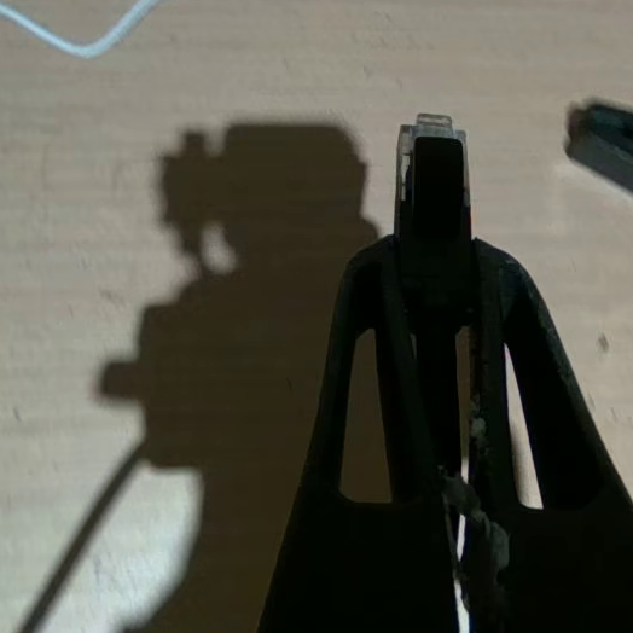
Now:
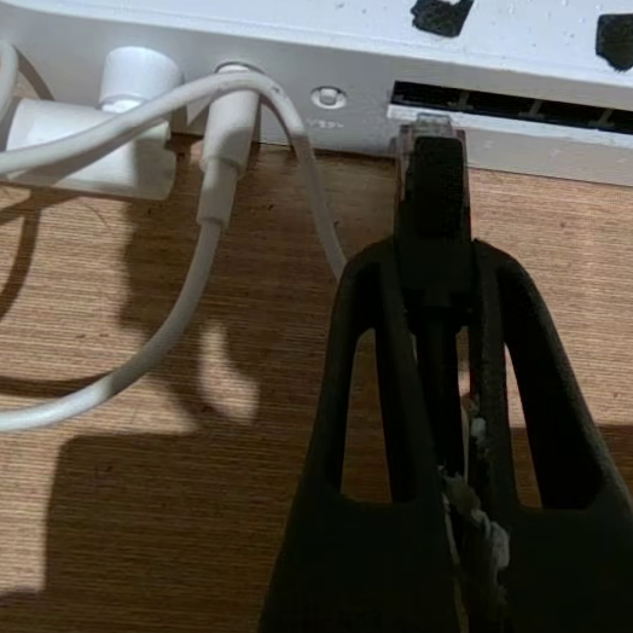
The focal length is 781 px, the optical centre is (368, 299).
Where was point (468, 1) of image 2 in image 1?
out of view
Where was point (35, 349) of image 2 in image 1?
out of view
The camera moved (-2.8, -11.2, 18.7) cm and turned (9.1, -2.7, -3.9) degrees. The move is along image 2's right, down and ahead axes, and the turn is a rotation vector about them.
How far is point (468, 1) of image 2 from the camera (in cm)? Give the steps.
In image 1: out of view, so can't triangulate
Estimated depth ≈ 13.0 cm
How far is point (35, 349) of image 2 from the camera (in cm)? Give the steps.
In image 1: out of view, so can't triangulate
Estimated depth ≈ 14.0 cm
